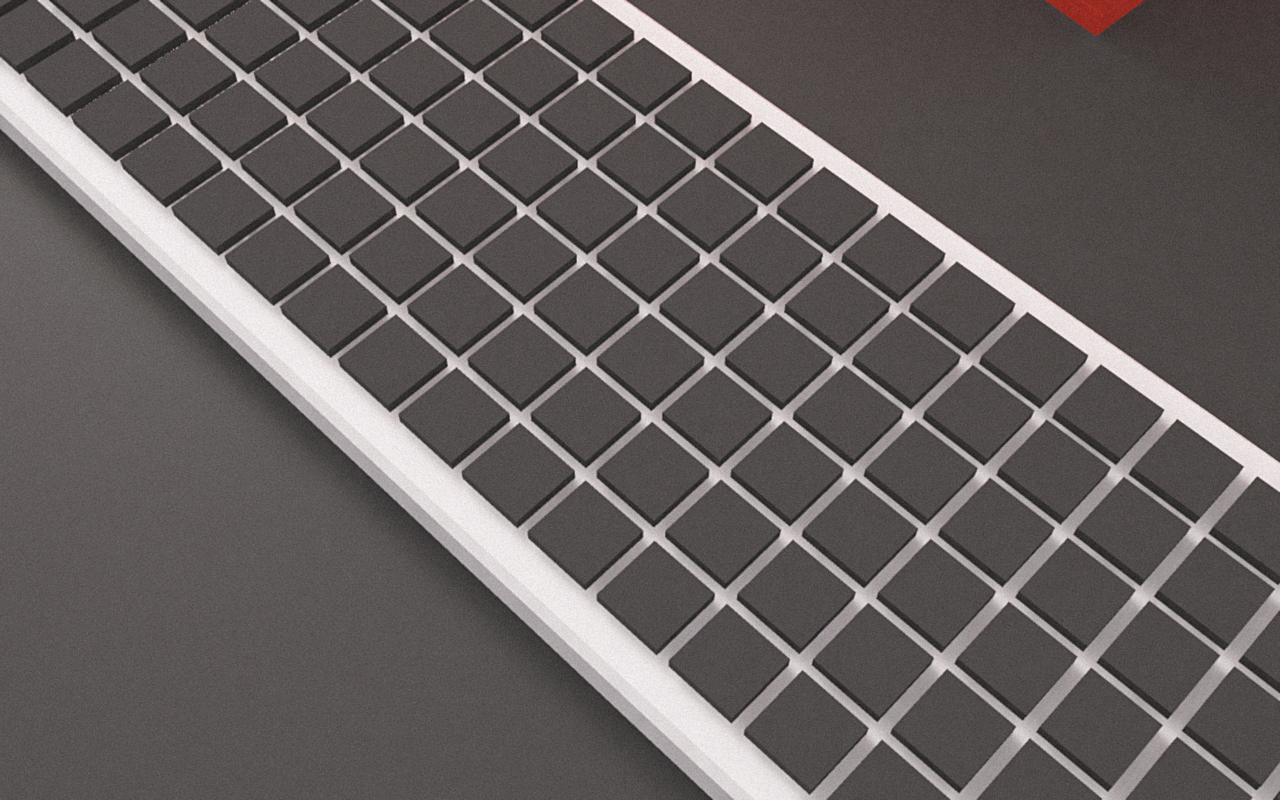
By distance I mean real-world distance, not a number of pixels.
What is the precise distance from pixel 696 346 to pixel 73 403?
0.14 m

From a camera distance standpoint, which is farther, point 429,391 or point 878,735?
point 429,391

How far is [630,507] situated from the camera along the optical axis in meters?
0.30

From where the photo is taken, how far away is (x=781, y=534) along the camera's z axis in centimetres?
30.2

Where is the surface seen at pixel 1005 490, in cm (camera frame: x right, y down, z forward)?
(7.3, 1.8, 30.5)

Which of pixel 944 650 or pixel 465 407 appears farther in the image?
pixel 465 407

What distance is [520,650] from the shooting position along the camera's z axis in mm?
304

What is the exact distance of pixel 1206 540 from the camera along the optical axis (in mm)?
299

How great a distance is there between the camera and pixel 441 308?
326 millimetres

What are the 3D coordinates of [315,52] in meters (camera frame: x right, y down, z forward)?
(-0.077, -0.082, 0.364)

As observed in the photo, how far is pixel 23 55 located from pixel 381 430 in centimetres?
13.7

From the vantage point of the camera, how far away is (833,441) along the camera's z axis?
1.017 ft

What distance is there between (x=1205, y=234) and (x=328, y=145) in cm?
20.6

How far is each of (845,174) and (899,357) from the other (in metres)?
0.05

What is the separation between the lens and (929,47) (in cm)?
39.1

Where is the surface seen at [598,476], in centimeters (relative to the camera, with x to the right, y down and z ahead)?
(-0.8, 1.5, 30.7)

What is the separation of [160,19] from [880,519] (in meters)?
0.21

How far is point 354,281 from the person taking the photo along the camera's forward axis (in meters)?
0.33

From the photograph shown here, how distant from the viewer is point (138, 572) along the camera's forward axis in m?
0.31

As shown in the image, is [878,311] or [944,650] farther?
[878,311]

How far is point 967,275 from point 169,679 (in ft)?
0.61
